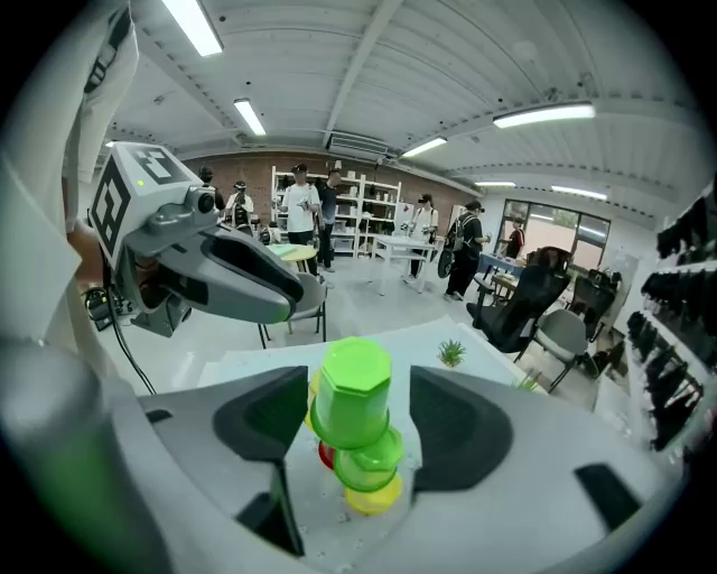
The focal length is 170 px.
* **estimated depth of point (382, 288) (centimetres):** 252.8
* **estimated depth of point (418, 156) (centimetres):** 360.3
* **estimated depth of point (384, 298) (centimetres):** 245.1
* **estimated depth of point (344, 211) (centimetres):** 378.4
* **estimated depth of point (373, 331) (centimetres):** 176.6
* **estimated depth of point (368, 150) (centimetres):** 323.4
